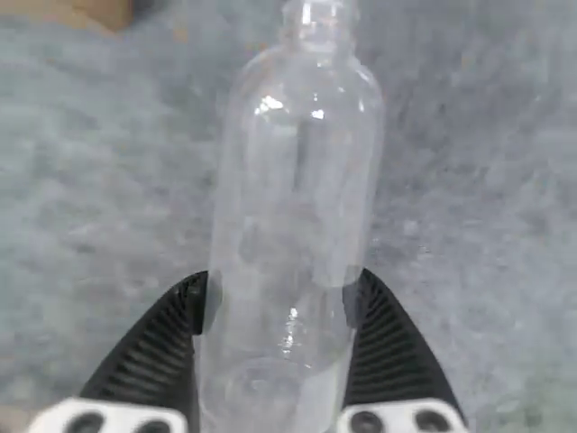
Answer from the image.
Q1. please estimate depth for pixel [406, 191]
Give it in millimetres.
A1. 212 mm

Q2. is pixel [54, 71] closer than 75 mm to the camera
A2. no

Q3. Find the distance between pixel [141, 30] and the camera. Give it in millimetres.
A3. 181 mm

Q4. Check whether the distance from the camera to pixel [436, 101] is below 400 mm.
A4. yes

Q5. Under 100 mm from the camera, pixel [548, 359]?
A5. no

